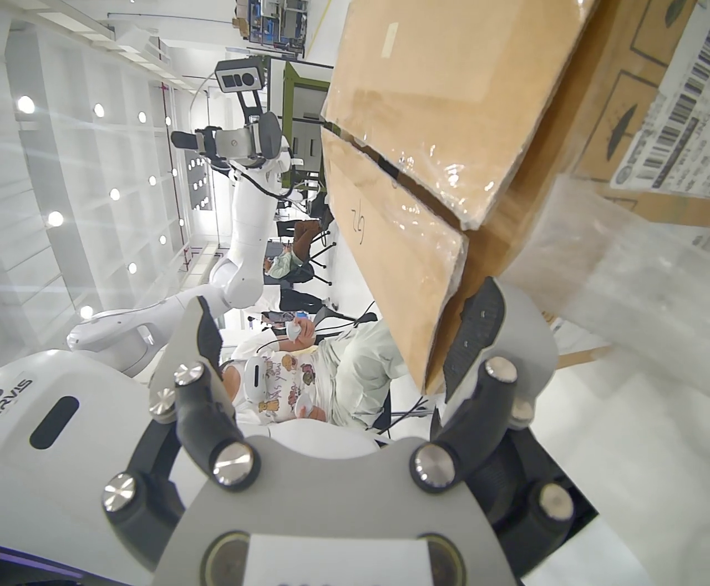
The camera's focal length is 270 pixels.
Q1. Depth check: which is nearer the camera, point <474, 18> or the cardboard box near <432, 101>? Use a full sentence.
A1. Point <474, 18> and the cardboard box near <432, 101> differ in depth, and the closer of them is point <474, 18>.

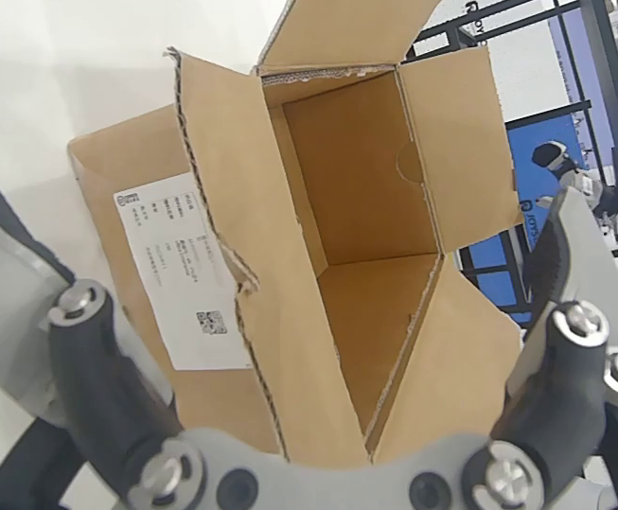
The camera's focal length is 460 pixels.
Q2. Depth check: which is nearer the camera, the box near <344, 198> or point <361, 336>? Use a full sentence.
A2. The box near <344, 198> and point <361, 336> differ in depth, and the closer of them is point <361, 336>.

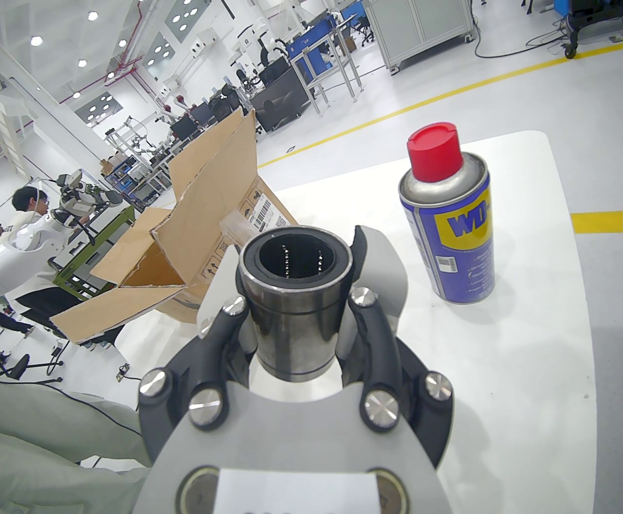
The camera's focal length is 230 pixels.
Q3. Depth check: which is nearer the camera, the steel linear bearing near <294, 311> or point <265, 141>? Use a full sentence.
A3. The steel linear bearing near <294, 311> and point <265, 141> differ in depth, and the closer of them is the steel linear bearing near <294, 311>.

